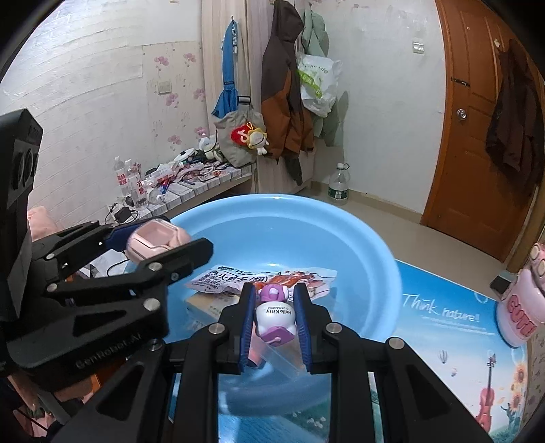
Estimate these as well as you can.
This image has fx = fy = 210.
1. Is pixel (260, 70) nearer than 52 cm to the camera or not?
No
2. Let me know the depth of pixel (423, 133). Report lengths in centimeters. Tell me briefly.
The camera depth at pixel (423, 133) is 100.0 cm.
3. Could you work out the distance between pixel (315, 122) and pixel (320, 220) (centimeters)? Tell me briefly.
distance from pixel (315, 122) to pixel (320, 220) is roughly 106.5 cm
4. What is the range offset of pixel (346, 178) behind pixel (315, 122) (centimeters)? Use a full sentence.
The difference in camera distance, pixel (346, 178) minus pixel (315, 122), is 42.5 cm.
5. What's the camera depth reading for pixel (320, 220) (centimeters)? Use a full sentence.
The estimated depth of pixel (320, 220) from the camera is 25.3 cm.
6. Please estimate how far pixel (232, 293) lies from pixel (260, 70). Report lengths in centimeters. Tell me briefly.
The estimated distance from pixel (260, 70) to pixel (232, 293) is 110.3 cm.
